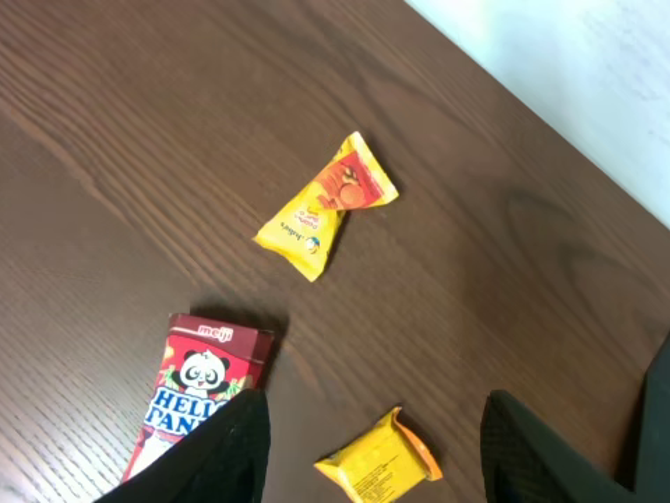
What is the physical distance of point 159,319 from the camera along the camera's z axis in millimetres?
376

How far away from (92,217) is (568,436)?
44.9cm

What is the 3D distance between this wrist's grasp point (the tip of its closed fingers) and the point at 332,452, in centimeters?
29.8

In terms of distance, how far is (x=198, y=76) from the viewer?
42.9 cm

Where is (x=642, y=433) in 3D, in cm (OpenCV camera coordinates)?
(27.5, 16.3, 38.0)

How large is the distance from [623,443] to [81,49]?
60.4 centimetres

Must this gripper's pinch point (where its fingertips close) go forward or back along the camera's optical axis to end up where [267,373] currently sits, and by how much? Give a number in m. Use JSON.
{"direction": "forward", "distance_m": 0.278}

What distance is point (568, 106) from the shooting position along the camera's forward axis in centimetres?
43.3

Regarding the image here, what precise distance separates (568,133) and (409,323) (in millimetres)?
265

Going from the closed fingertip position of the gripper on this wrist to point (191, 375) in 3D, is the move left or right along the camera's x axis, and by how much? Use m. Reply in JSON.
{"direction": "left", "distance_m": 0.105}

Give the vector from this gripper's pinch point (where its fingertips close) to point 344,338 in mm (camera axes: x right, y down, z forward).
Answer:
(1, 40, 291)

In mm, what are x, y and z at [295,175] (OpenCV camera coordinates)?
(-35, -69, 415)

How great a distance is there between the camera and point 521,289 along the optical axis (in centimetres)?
41.0

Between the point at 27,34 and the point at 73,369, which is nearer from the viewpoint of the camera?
the point at 73,369

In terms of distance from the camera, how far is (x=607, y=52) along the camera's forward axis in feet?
1.216

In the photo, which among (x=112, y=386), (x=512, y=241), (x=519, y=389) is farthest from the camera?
(x=512, y=241)

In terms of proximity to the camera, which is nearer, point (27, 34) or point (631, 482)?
point (631, 482)

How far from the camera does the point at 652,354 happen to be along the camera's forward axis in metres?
0.408

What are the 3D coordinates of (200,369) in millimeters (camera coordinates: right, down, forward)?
(-93, 82, 324)

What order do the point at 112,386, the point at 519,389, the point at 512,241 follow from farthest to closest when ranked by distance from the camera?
the point at 512,241
the point at 519,389
the point at 112,386

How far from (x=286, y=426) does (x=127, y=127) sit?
29.0cm

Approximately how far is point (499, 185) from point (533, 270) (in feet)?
0.293

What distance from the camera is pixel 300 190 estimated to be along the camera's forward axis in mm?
412

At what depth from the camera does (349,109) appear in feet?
1.430

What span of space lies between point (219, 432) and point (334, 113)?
39.4cm

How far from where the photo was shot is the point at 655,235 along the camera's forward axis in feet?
1.437

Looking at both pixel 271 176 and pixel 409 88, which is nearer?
pixel 271 176
